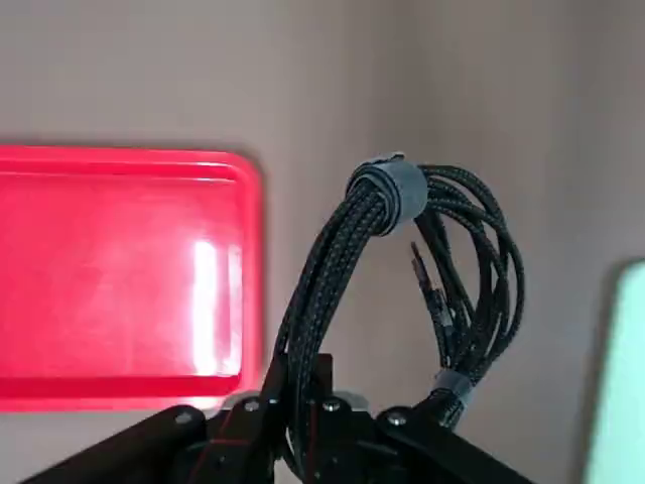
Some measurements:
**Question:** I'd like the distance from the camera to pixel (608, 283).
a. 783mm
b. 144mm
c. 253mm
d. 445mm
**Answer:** d. 445mm

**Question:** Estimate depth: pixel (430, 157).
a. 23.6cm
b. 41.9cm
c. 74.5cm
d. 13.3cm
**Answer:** b. 41.9cm

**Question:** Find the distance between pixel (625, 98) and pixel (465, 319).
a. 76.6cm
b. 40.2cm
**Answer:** b. 40.2cm

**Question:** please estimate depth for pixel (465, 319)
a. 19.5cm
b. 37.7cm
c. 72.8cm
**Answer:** a. 19.5cm

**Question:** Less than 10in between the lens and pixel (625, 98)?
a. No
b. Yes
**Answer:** a. No

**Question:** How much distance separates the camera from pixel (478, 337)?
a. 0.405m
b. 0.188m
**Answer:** b. 0.188m

